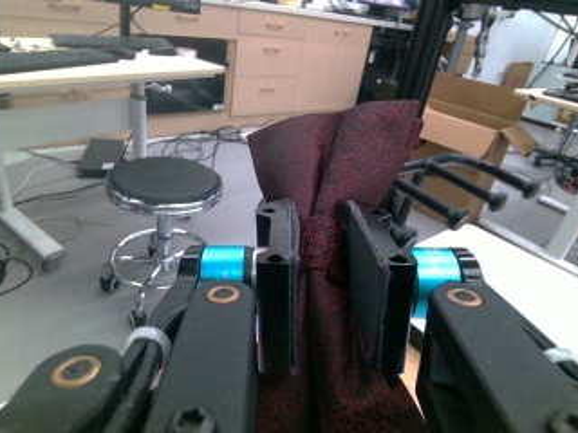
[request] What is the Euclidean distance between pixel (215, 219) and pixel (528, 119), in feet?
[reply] 15.0 ft
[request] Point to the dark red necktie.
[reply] (342, 181)
